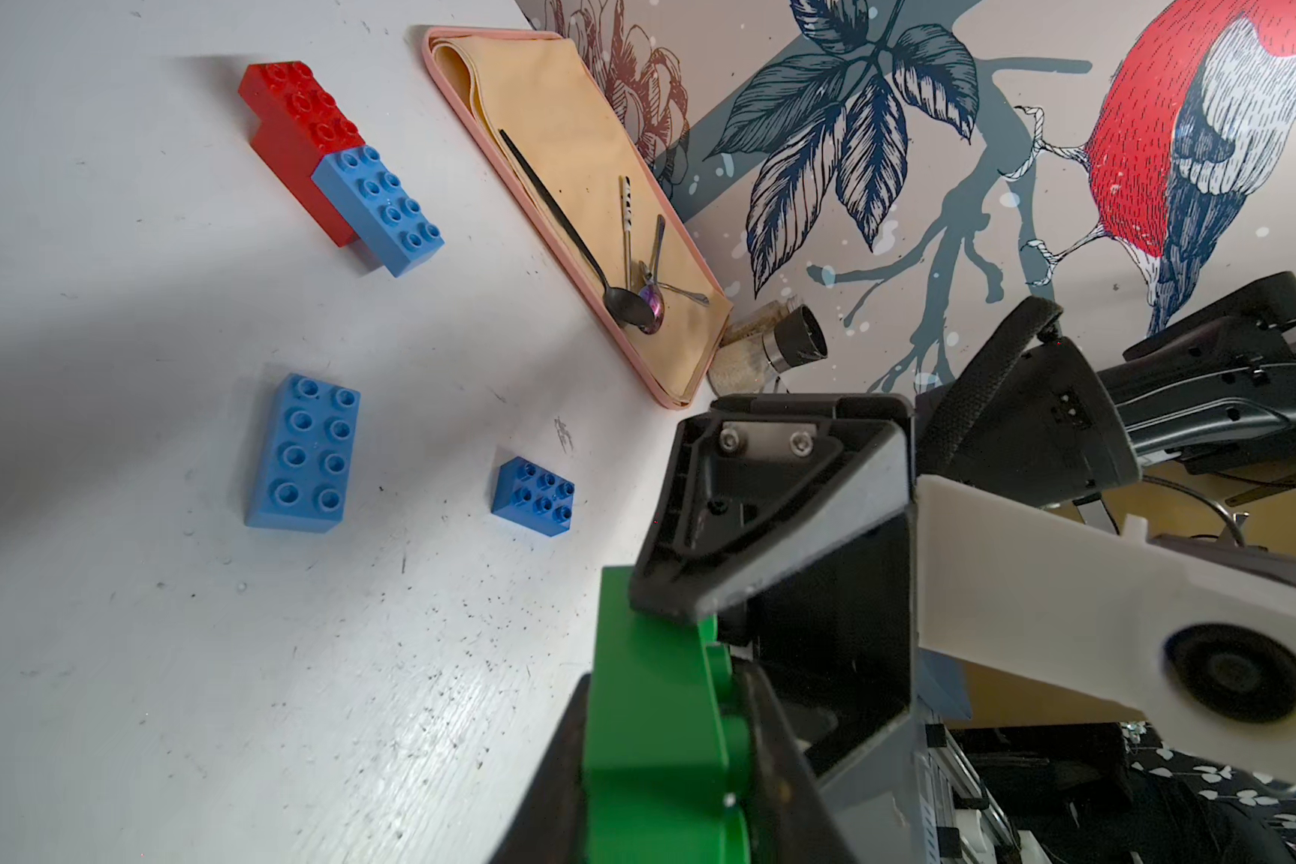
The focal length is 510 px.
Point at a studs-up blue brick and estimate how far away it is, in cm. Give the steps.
Position in the image: (300, 490)
Edges: (291, 529), (325, 382)
Size in pixels = sqrt((325 - 291)^2 + (529 - 382)^2) = 151 px
Actual size ≈ 6.6 cm
Depth = focal length * actual size / size in pixels = 510 * 6.6 / 151 = 22.3 cm
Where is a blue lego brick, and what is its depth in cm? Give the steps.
Position in the image: (531, 493)
Edges: (498, 481), (571, 511)
Size in pixels = sqrt((571 - 498)^2 + (511 - 481)^2) = 79 px
Actual size ≈ 5.0 cm
Depth = focal length * actual size / size in pixels = 510 * 5.0 / 79 = 32.3 cm
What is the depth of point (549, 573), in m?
0.33
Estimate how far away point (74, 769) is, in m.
0.16
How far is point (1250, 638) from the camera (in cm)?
11.0
